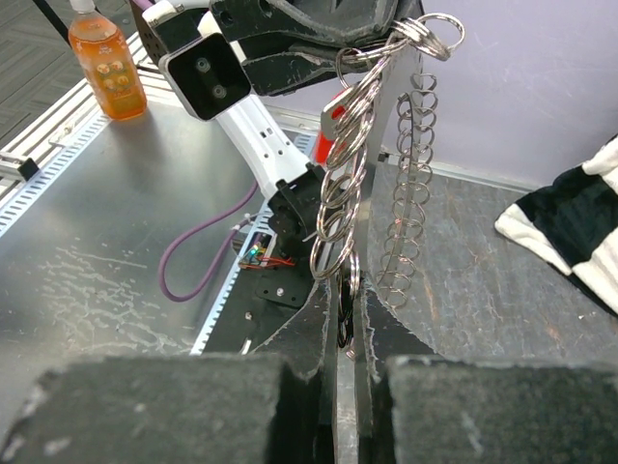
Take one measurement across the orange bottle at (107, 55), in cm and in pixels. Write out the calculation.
True size ≈ 8.0 cm
Edges: (82, 68), (128, 46)
Apparent size = √((128 - 82)² + (68 - 46)²) = 51 px
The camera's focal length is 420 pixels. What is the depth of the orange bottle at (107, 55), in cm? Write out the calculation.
Depth = focal length · true size / apparent size = 420 · 8.0 / 51 = 65.9 cm
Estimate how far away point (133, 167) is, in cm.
70.0
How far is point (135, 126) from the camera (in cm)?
76.2
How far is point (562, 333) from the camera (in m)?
0.583
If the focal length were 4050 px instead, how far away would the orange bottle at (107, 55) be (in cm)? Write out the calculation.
Depth = focal length · true size / apparent size = 4050 · 8.0 / 51 = 635.3 cm
